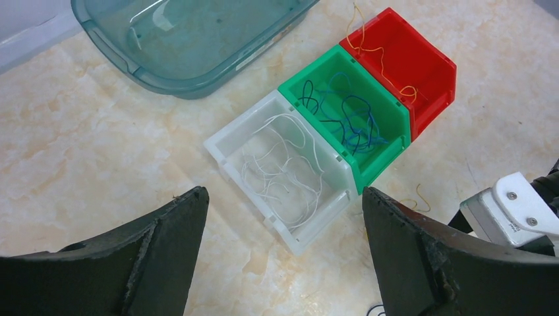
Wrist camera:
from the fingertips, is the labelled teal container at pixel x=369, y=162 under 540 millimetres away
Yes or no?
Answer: Yes.
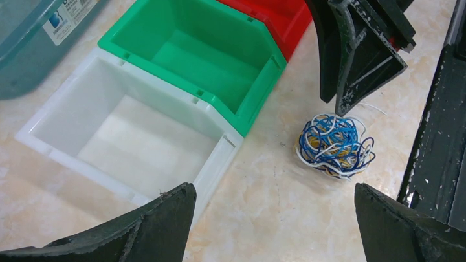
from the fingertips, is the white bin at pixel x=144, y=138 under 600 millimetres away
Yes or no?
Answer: Yes.
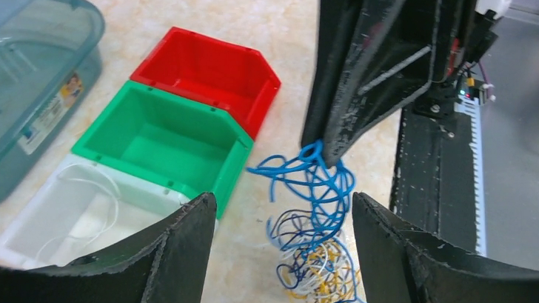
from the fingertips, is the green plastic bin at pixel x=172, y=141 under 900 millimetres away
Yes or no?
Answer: Yes.
